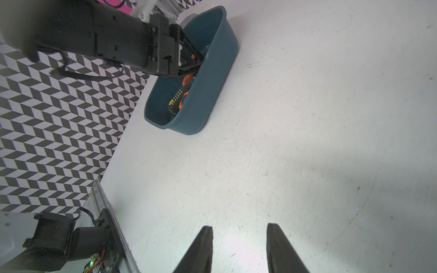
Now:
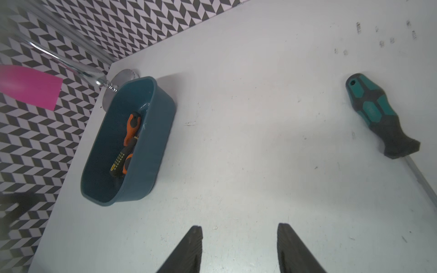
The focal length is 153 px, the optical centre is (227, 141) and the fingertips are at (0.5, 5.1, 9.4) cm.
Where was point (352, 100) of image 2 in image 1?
out of view
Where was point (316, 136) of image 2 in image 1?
out of view
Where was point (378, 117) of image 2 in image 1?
out of view
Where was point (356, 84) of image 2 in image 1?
out of view
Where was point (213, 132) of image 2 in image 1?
[280, 73]
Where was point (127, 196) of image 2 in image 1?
[179, 128]
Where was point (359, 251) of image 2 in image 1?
out of view
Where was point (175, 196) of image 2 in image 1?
[225, 137]
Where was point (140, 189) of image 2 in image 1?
[192, 125]
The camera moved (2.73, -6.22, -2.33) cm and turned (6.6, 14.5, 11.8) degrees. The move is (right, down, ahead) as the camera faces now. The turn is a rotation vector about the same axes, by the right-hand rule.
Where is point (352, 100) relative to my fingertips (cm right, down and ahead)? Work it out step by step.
Same point in image 1: out of view, so can't triangulate
Estimated depth ≈ 18.1 cm
Right of the camera ≈ 14.7 cm
Down from the camera ≈ -4.7 cm
From the fingertips = (right, down, depth) - fingertips = (14.7, -4.7, 18.1) - (0.5, 5.1, 9.4) = (14.2, -9.8, 8.7) cm
Would the fingertips close on that exact spot? no
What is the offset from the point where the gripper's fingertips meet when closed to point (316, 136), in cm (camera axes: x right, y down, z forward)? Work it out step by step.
Same point in image 1: out of view, so can't triangulate
Estimated depth ≈ 20.2 cm
Right of the camera = (x - centre x) * depth / focal length = (316 - 227) * 20.2 / 153 = 11.8 cm
Down from the camera = (y - centre y) * depth / focal length = (136 - 141) * 20.2 / 153 = -0.7 cm
From the fingertips = (right, down, depth) - fingertips = (11.8, -0.7, 20.2) - (0.5, 5.1, 9.4) = (11.3, -5.8, 10.8) cm
Would the fingertips close on that exact spot? no
